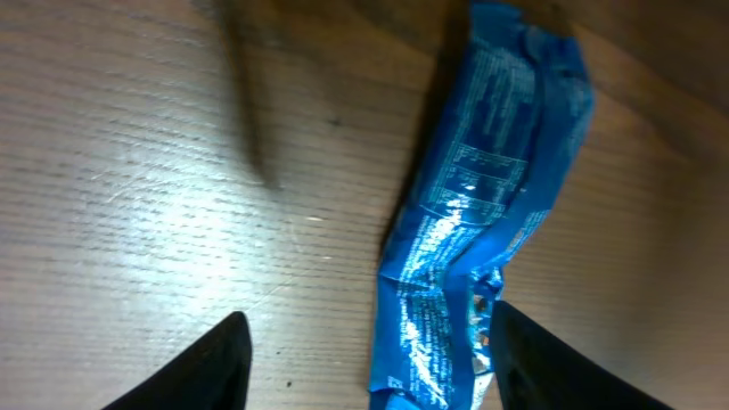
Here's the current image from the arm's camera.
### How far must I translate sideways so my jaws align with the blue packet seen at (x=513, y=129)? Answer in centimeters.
About 4.4 centimeters right.

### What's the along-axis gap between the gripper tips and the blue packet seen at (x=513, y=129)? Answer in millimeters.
It's 36 millimeters.

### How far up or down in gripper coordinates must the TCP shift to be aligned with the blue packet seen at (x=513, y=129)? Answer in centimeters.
Go 4.6 centimeters up.

